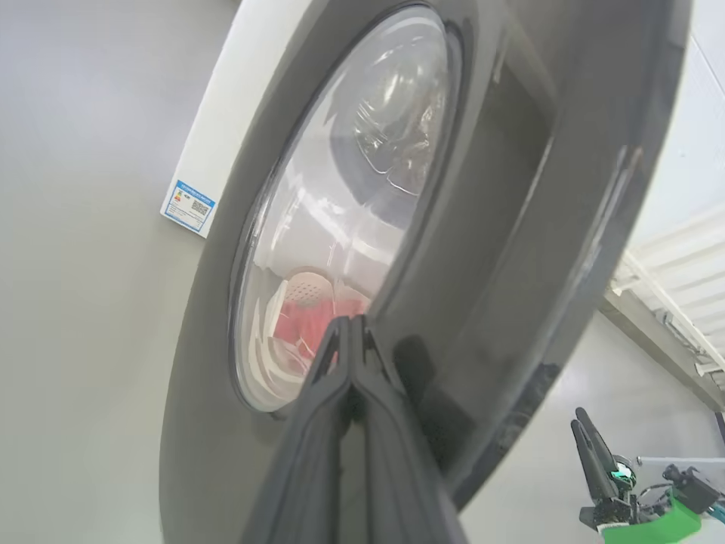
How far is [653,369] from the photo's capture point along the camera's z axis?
2020 millimetres

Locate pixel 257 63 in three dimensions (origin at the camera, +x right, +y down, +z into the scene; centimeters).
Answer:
(-12.9, -25.8, 45.7)

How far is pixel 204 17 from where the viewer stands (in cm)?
107.4

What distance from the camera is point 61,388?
1.696 feet

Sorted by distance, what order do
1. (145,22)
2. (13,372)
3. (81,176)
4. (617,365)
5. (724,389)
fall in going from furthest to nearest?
(724,389) → (617,365) → (145,22) → (81,176) → (13,372)

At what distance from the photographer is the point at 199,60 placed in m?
0.990

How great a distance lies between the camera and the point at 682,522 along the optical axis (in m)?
0.346

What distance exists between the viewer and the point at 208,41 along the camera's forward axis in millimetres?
1043

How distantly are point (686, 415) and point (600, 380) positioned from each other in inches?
41.24

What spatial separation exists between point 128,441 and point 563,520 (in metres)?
1.237

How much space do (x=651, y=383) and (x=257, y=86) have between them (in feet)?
7.821

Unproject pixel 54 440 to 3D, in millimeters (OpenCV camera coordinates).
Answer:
(-440, 240, 485)

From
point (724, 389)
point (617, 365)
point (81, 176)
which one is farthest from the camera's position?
point (724, 389)

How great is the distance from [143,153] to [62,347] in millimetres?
440

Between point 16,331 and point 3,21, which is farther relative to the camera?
point 3,21

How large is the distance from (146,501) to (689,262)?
7.413 feet

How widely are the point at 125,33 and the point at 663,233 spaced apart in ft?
6.969

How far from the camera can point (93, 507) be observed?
1.562 ft

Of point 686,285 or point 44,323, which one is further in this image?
point 686,285

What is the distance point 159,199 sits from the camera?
2.465 ft

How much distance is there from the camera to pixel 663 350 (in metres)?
1.949

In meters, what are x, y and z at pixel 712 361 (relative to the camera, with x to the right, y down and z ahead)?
(2.113, 0.538, 2.144)

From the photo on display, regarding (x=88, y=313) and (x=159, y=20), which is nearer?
(x=88, y=313)
